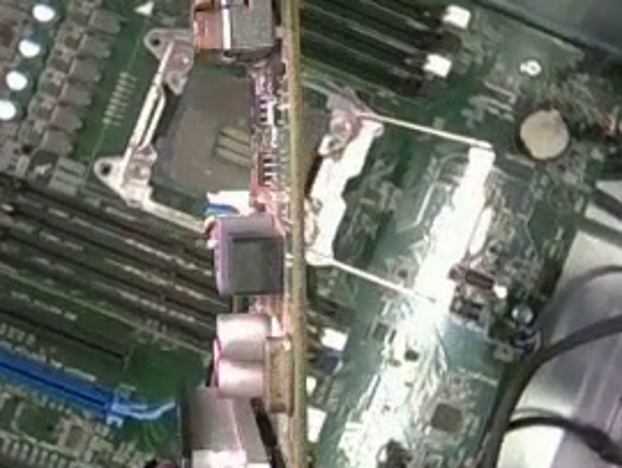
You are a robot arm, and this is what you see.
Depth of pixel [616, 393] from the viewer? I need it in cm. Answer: Depth: 40.9 centimetres.
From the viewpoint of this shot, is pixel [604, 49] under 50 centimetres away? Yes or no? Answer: yes
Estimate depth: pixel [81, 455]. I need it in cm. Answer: I'd estimate 36.1 centimetres.
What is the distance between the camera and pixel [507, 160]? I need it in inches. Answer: About 15.1 inches.
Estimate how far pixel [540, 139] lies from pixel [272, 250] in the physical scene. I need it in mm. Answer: Roughly 269 millimetres.
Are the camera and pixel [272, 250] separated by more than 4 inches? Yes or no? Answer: yes
